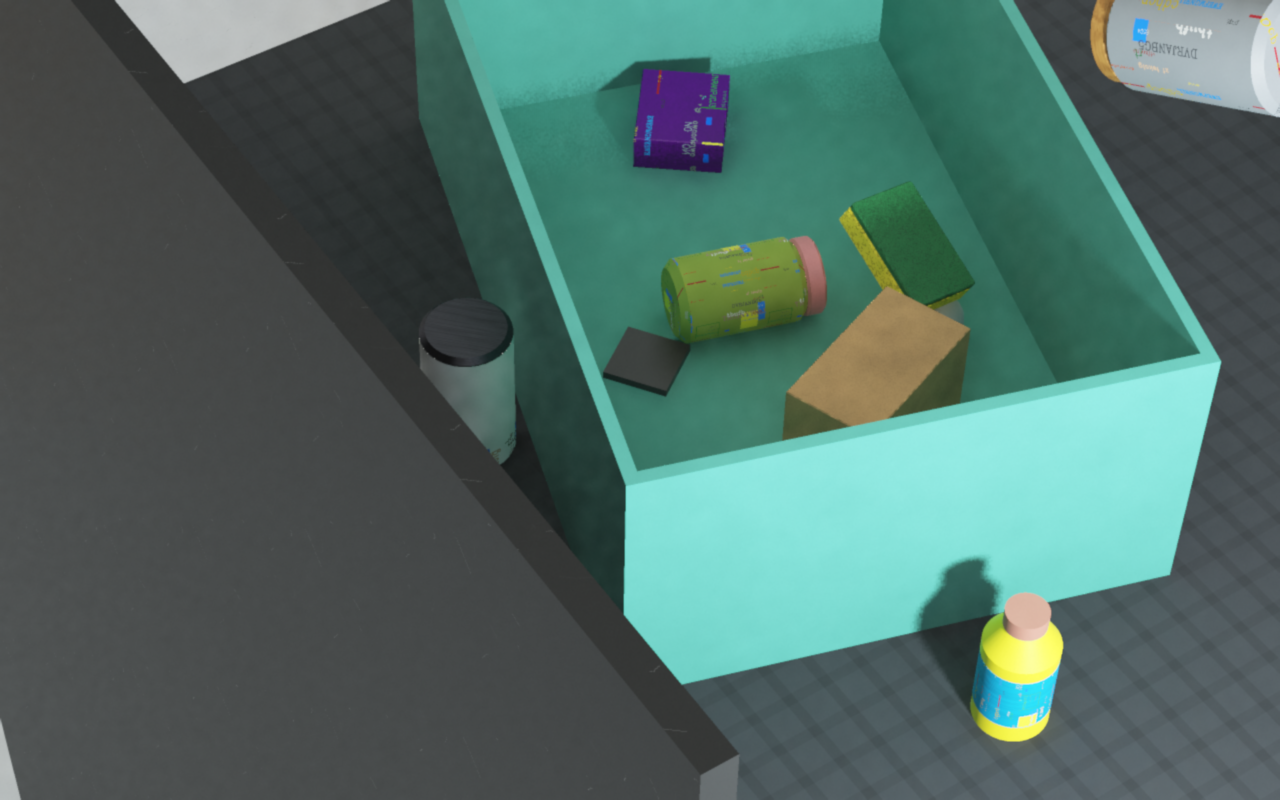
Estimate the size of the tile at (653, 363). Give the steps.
Physical span: about 5.1 cm
Edges: (614, 351), (678, 371)
Span in the image = sqrt((678 - 614)^2 + (371 - 351)^2) = 67 px
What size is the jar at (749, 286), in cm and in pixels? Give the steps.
Physical span: about 12.1 cm
Edges: (664, 303), (824, 272)
Span in the image = sqrt((824 - 664)^2 + (303 - 272)^2) = 163 px
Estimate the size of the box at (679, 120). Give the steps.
Physical span: about 7.0 cm
Edges: (637, 117), (725, 124)
Span in the image = sqrt((725 - 637)^2 + (124 - 117)^2) = 88 px
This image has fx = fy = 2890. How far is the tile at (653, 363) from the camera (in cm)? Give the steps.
Depth = focal length * physical span / span in the image = 2890 * 5.1 / 67 = 220.0 cm
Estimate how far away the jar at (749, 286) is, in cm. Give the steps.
Depth = focal length * physical span / span in the image = 2890 * 12.1 / 163 = 214.5 cm
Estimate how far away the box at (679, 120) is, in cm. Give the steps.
Depth = focal length * physical span / span in the image = 2890 * 7.0 / 88 = 229.9 cm
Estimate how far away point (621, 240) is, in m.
2.245
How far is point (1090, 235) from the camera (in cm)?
202.5
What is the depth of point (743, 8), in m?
2.339
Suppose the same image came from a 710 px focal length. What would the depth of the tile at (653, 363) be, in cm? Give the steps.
Depth = focal length * physical span / span in the image = 710 * 5.1 / 67 = 54.0 cm
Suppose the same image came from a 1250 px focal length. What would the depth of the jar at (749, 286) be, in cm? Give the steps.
Depth = focal length * physical span / span in the image = 1250 * 12.1 / 163 = 92.8 cm
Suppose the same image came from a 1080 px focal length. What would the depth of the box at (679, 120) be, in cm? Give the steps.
Depth = focal length * physical span / span in the image = 1080 * 7.0 / 88 = 85.9 cm
